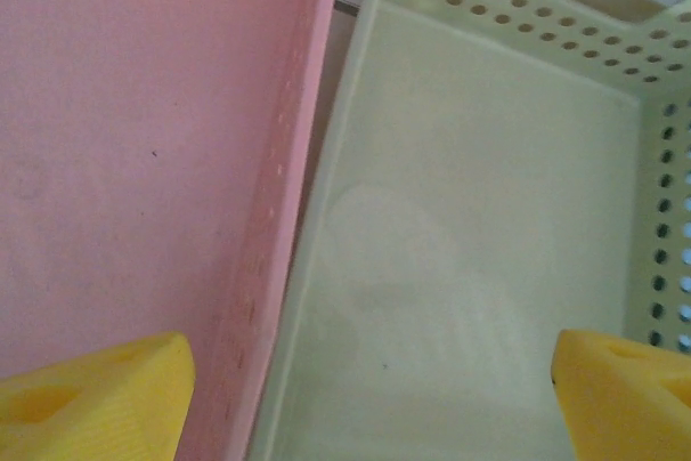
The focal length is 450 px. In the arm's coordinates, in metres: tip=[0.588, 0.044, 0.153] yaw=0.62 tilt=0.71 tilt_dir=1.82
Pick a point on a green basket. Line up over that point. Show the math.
Green basket: at (479, 256)
Going straight down, the gripper lands at: (294, 313)
Gap right in the image: about 0.095 m
Gap up in the image: about 0.027 m
Image right, in the arm's axes = (cos(yaw), sin(yaw)) = (cos(0.62), sin(0.62)) = (0.814, 0.581)
Image up, in the arm's axes = (-sin(yaw), cos(yaw)) = (-0.581, 0.814)
Move = gap right * image right + gap up * image up = 0.095 * (0.814, 0.581) + 0.027 * (-0.581, 0.814) = (0.062, 0.077) m
Goal = tip + move = (0.588, 0.044) + (0.062, 0.077) = (0.650, 0.121) m
Distance to move = sqrt(0.062^2 + 0.077^2) = 0.099 m
Lined up to begin with (within 0.02 m)? 0.099 >= 0.02, so no
